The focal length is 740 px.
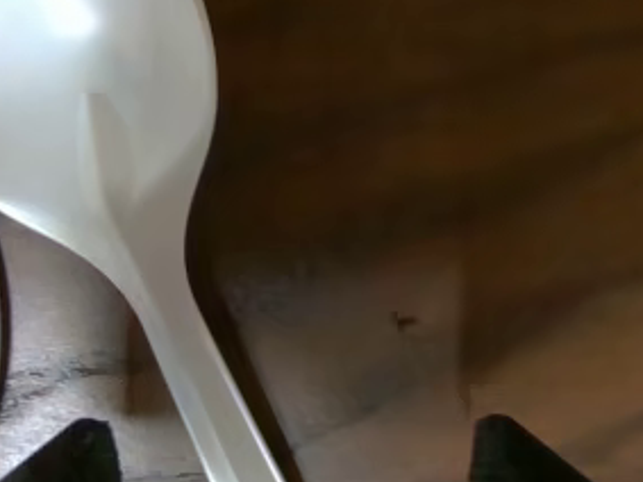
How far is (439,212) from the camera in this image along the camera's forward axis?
10.1cm

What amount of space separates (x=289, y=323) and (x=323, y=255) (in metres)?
0.01

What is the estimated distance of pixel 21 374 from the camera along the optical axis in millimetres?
103

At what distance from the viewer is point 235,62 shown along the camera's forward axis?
9.3 centimetres

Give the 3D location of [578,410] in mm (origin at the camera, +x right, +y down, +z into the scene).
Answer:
(38, 25, 112)

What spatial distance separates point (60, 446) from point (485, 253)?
60mm

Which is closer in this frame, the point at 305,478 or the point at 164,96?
the point at 164,96

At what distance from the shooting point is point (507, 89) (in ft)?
0.32

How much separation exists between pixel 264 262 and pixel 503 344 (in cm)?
3.6

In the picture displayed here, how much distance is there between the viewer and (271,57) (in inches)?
3.66

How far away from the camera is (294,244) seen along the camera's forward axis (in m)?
0.10

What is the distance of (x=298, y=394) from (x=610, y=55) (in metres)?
0.06

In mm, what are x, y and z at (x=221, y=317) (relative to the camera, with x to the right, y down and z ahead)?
(-14, 11, 102)

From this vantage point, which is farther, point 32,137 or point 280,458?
point 280,458

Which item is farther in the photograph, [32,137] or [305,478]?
[305,478]

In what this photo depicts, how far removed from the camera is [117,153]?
0.09m

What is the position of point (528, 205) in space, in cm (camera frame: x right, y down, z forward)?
(2.8, -0.5, 10.1)

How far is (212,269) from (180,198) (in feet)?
0.04

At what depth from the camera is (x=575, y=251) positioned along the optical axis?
10.4 cm

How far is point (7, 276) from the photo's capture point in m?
0.10
